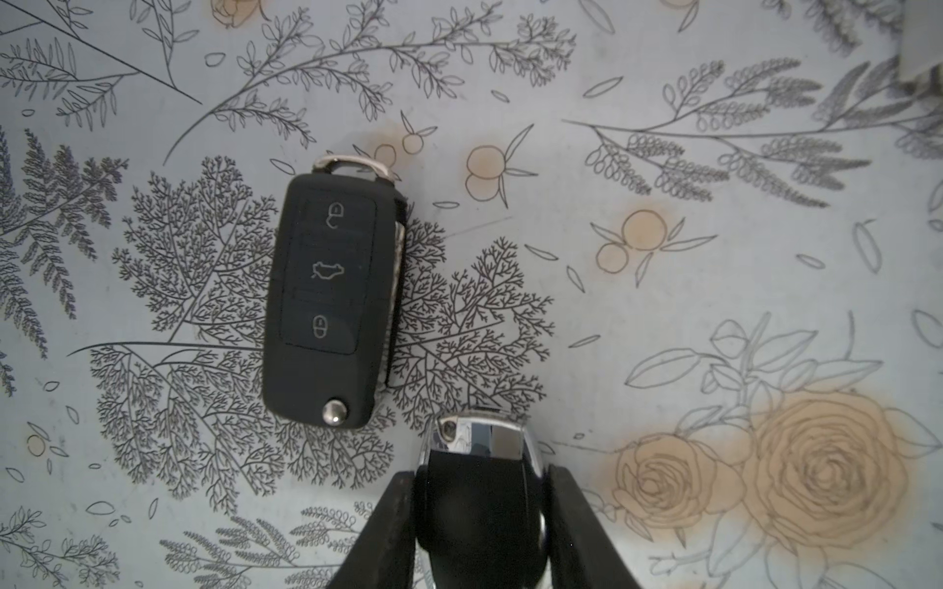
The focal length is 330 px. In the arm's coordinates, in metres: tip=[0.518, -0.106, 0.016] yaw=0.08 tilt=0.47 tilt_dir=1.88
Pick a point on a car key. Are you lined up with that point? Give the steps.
Car key: at (477, 441)
Where the gripper would land: (477, 484)
Offset right in the picture ≈ 0.001 m
Offset up in the picture ≈ 0.015 m
Picture right, in the arm's axes = (cos(yaw), sin(yaw)) = (cos(0.08), sin(0.08)) = (0.997, 0.080)
Picture up, in the arm's axes = (-sin(yaw), cos(yaw)) = (-0.080, 0.997)
Move = offset right · picture right + offset up · picture up = 0.001 · (0.997, 0.080) + 0.015 · (-0.080, 0.997) = (0.000, 0.015) m
Goal = tip + move = (0.518, -0.106) + (0.000, 0.015) = (0.518, -0.091) m
Length of the move = √(0.000² + 0.015²) = 0.015 m
Lined up (within 0.02 m)? 0.015 < 0.02, so yes
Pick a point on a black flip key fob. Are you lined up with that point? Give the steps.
Black flip key fob: at (329, 295)
Where the gripper would land: (477, 484)
Offset right in the picture ≈ -0.036 m
Offset up in the picture ≈ 0.051 m
Picture right, in the arm's axes = (cos(yaw), sin(yaw)) = (cos(0.08), sin(0.08)) = (0.997, 0.080)
Picture up, in the arm's axes = (-sin(yaw), cos(yaw)) = (-0.080, 0.997)
Move = offset right · picture right + offset up · picture up = -0.036 · (0.997, 0.080) + 0.051 · (-0.080, 0.997) = (-0.040, 0.048) m
Goal = tip + move = (0.518, -0.106) + (-0.040, 0.048) = (0.478, -0.058) m
Length of the move = √((-0.040)² + 0.048²) = 0.062 m
Lined up (within 0.02 m)? 0.062 ≥ 0.02, so no
